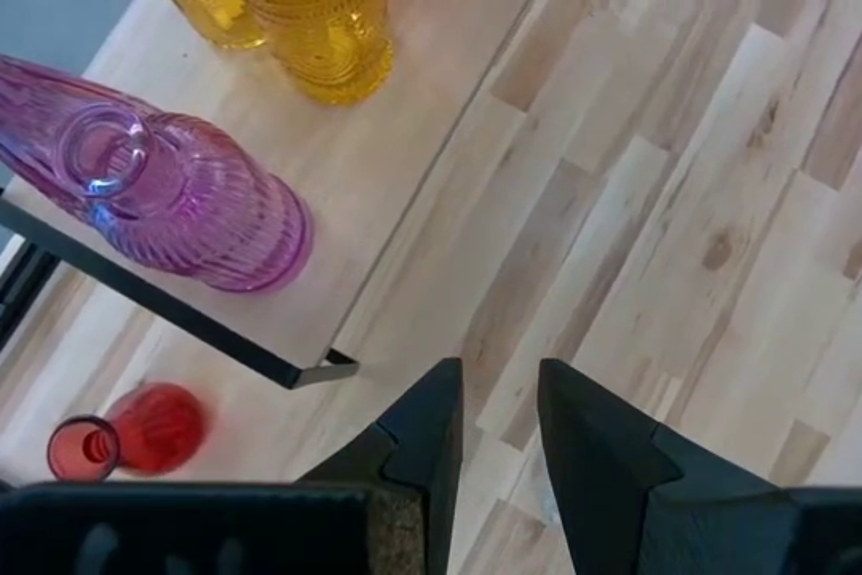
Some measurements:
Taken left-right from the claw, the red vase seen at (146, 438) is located 21.7 centimeters to the left.
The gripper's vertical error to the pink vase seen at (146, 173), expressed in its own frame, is 3.5 centimeters up.
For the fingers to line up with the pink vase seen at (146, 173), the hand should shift 11.2 centimeters to the left.
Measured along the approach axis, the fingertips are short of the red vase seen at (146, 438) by 18.6 centimeters.
